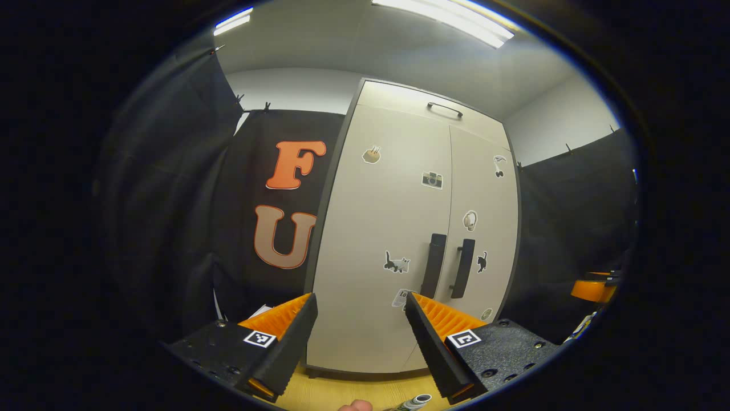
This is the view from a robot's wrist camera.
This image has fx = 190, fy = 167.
Question: The point at [276, 156] is how far from the camera (millimeters)?
Answer: It's 859 millimetres away.

Question: The slim handle @ [445, 108] is how far from the camera (millimeters)?
Answer: It's 489 millimetres away.

Question: The point at [480, 172] is how far from the camera (millimeters)?
Answer: It's 438 millimetres away.

Question: The cabinet @ [410, 228] is how far from the camera (millimeters)?
Answer: It's 387 millimetres away.

Question: The point at [344, 184] is how far from the camera (millimeters)?
Answer: It's 392 millimetres away.

Question: The point at [511, 273] is how far from the camera (millimeters)?
Answer: It's 371 millimetres away.

Question: Depth check: is the point at [465, 300] in front of the point at [372, 87] from the camera's point of view? (Y/N)
Answer: Y.

